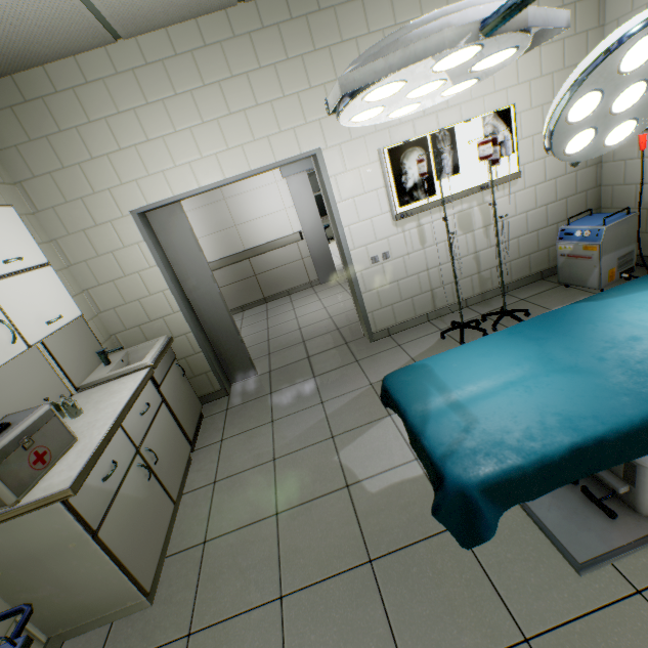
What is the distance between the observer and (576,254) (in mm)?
3286

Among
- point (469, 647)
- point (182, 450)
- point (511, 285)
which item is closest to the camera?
point (469, 647)

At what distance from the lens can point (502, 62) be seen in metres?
1.07

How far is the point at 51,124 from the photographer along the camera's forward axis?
2697mm

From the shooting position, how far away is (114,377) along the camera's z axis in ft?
8.69

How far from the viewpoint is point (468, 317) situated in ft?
12.2

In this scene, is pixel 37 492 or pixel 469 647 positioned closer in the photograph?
pixel 469 647

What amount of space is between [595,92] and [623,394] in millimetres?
1214

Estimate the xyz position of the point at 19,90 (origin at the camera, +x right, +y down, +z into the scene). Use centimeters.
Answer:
(-241, -185, 259)

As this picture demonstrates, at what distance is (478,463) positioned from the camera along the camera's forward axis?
1.05 metres

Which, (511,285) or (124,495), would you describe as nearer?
(124,495)

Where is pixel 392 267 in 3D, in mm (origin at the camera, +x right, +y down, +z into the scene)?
(762, -625, 3637)

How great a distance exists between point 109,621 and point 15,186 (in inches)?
130

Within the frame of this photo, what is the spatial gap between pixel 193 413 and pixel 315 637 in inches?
87.2

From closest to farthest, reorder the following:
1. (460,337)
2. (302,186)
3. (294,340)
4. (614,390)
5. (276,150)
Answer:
(614,390) < (276,150) < (460,337) < (294,340) < (302,186)

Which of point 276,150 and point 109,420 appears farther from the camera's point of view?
point 276,150

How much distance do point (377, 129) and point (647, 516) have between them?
3342mm

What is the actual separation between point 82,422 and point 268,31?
332 centimetres

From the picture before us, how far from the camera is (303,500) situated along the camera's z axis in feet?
7.23

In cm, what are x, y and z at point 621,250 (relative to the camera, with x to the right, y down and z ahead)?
(289, -71, 318)

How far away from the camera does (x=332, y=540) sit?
190 centimetres

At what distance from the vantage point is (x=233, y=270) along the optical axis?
6.46 meters

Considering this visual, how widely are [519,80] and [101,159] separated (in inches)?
156
